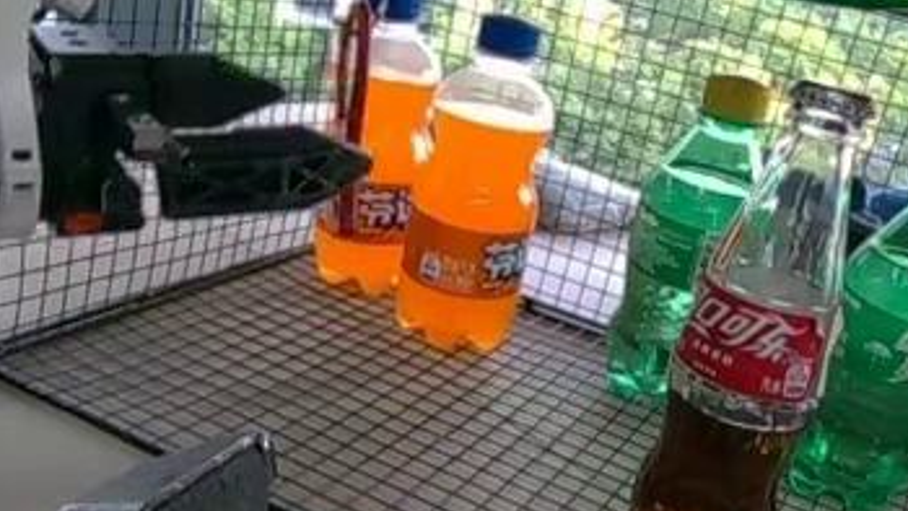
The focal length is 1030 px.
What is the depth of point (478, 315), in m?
0.488
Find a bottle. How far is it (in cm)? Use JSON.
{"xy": [745, 377], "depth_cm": 34.3}
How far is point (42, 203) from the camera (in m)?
0.326
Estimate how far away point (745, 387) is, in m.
0.344
